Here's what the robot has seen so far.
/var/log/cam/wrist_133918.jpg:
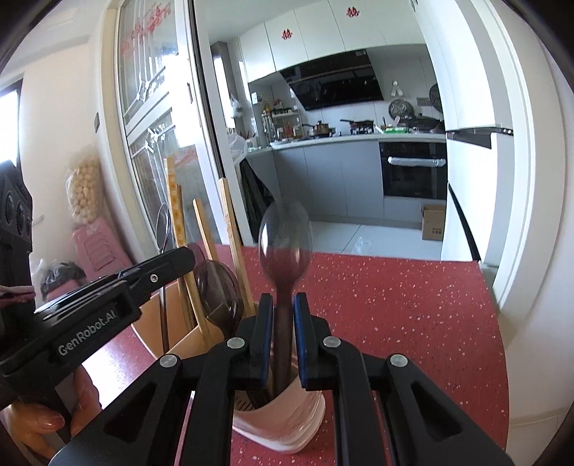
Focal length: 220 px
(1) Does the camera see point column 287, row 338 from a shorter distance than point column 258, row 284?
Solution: Yes.
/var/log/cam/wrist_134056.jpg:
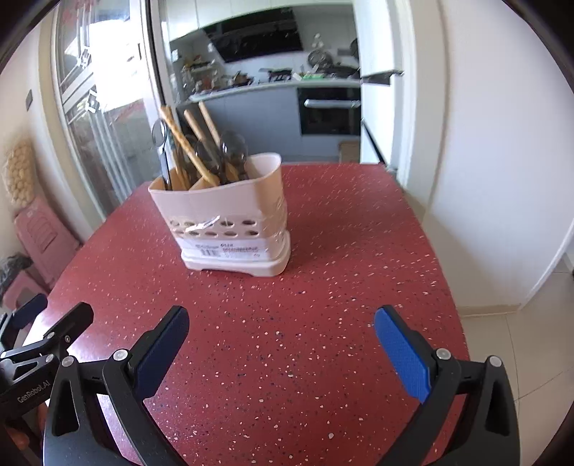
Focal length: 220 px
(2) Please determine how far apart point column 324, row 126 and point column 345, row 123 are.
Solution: 19.0 centimetres.
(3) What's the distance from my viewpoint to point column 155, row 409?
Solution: 15.2 centimetres.
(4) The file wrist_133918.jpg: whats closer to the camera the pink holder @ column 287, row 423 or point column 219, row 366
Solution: Point column 219, row 366.
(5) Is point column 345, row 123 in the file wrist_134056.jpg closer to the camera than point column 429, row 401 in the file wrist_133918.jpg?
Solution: No.
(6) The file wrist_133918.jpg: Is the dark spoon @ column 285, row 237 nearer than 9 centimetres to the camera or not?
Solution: No.
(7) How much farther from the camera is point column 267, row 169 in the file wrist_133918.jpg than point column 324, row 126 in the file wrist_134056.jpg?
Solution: 39.1 centimetres.
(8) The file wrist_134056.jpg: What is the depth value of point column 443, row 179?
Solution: 37.5 centimetres.
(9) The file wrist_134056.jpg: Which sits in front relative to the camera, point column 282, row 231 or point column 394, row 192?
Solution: Point column 282, row 231.
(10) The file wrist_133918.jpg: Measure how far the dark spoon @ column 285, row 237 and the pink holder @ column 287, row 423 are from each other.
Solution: 11.6 centimetres.
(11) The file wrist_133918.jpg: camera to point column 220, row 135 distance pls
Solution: 50.7 centimetres.
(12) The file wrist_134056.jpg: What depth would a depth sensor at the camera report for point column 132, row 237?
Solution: 39.2 centimetres.
